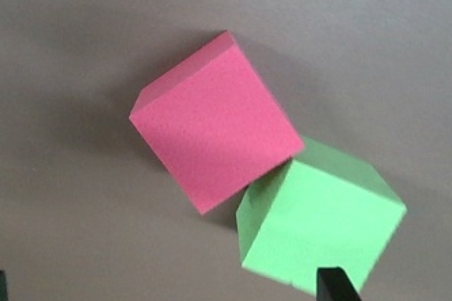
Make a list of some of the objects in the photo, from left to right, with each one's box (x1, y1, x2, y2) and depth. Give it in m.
1. pink cube: [130, 31, 304, 214]; 0.231 m
2. green cube: [236, 138, 406, 294]; 0.238 m

